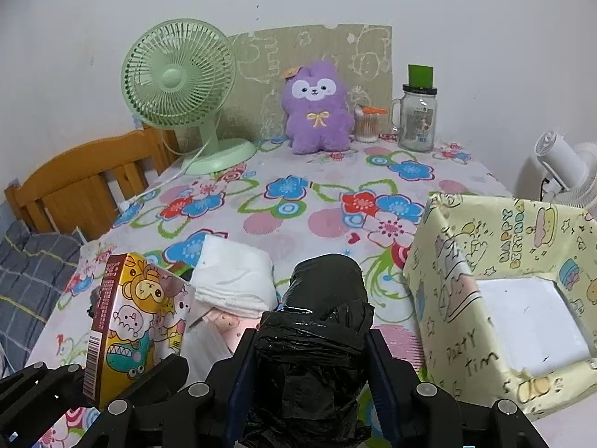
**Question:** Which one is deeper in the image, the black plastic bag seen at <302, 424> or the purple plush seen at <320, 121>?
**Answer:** the purple plush

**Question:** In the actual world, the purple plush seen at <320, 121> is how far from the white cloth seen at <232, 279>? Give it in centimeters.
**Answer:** approximately 40.5 cm

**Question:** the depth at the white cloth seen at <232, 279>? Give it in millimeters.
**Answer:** approximately 227 mm

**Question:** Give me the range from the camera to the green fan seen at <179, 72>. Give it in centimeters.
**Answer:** approximately 33.9 cm

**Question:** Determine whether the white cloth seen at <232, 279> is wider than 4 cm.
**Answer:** yes

